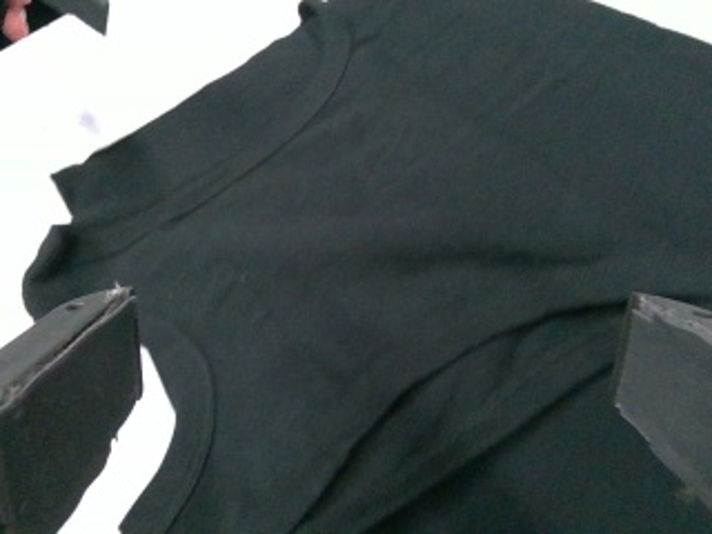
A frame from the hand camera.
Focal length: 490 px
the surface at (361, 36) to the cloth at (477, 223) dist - 16.8 cm
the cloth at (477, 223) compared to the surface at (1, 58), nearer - the cloth at (477, 223)
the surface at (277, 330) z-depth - 21.1 cm
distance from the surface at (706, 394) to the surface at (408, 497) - 11.3 cm
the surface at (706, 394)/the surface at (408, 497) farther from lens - the surface at (408, 497)
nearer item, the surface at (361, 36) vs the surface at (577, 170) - the surface at (577, 170)
